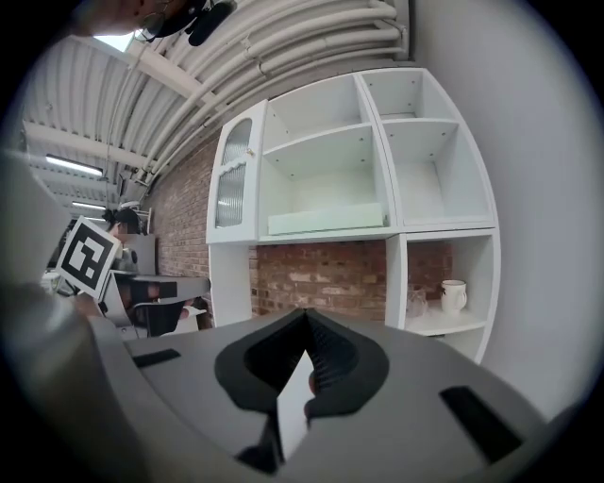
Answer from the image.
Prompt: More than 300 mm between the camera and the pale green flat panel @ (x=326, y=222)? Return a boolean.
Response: True

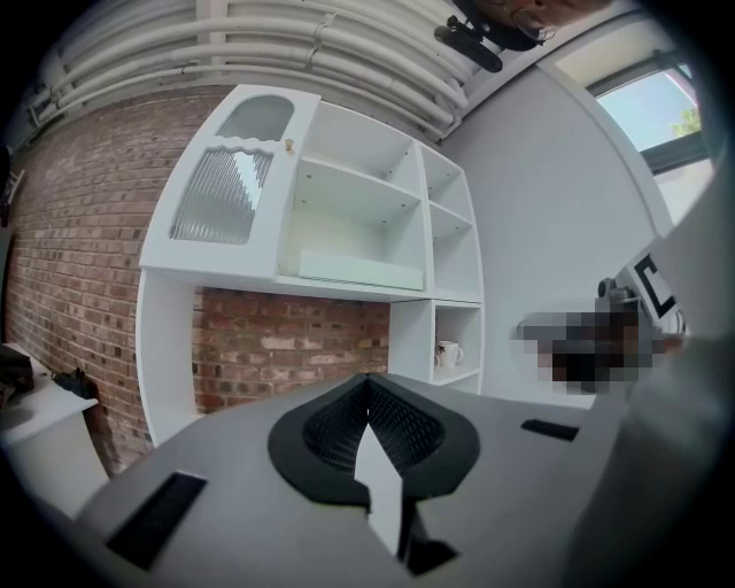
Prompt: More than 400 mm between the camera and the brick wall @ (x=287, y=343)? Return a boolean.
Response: True

